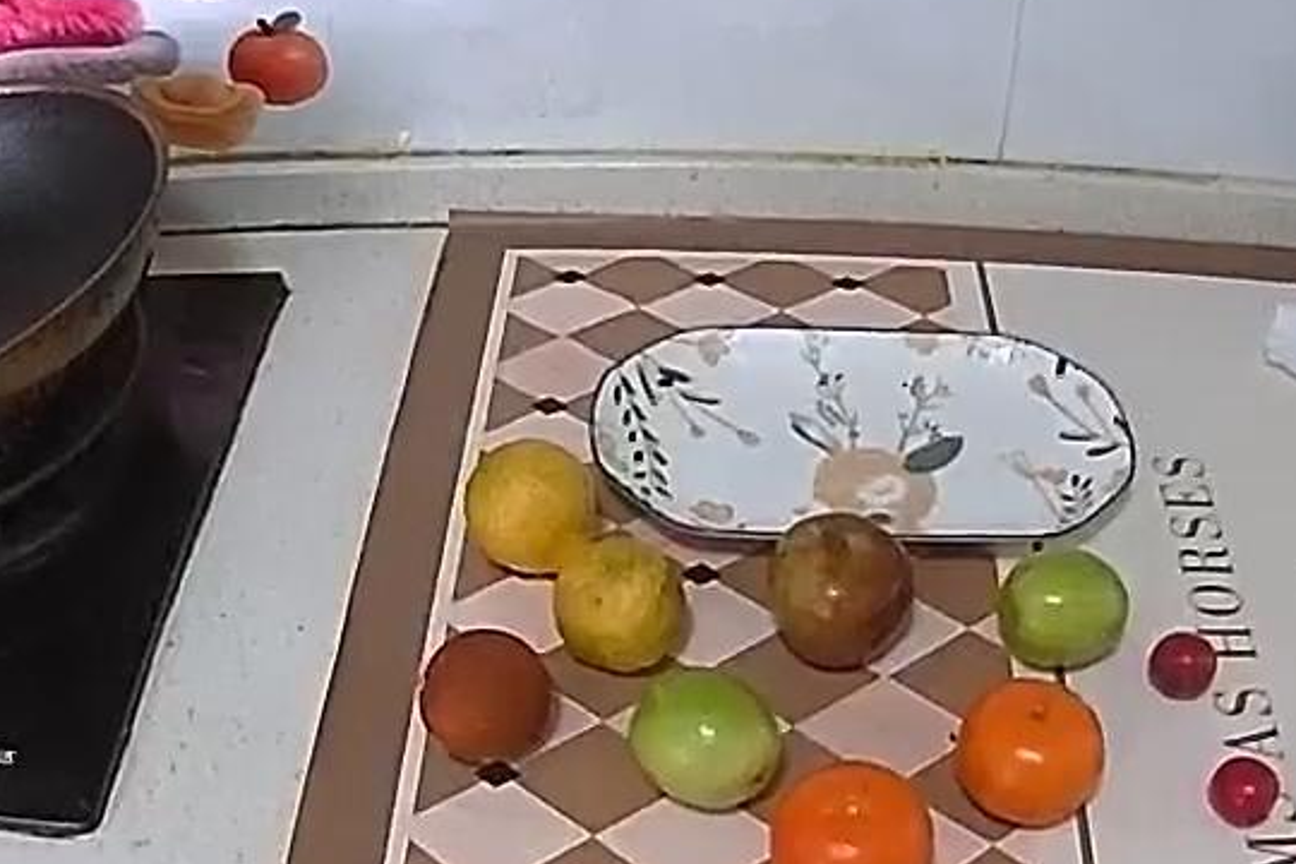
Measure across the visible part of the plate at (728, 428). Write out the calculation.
Actual span ~ 28.4 cm
Edge pixels: (590, 428), (1130, 441)
Span in pixels = sqrt((1130 - 590)**2 + (441 - 428)**2) = 540 px
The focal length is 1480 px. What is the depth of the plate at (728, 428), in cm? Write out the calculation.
Depth = focal length * actual span / span in pixels = 1480 * 28.4 / 540 = 77.8 cm
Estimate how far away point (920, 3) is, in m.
0.813
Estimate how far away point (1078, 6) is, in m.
0.805
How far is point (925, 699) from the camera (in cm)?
65.5
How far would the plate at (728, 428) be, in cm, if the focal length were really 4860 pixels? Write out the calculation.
Depth = focal length * actual span / span in pixels = 4860 * 28.4 / 540 = 255.6 cm
